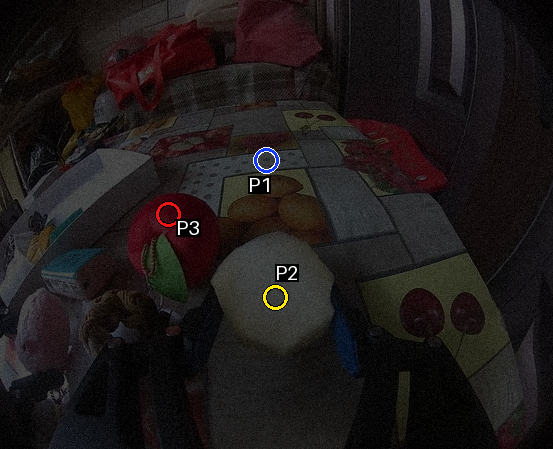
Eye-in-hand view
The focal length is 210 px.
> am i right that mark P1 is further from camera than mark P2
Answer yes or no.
Yes.
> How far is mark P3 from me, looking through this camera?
Approximately 118 millimeters.
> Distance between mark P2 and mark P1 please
Approximately 211 millimeters.
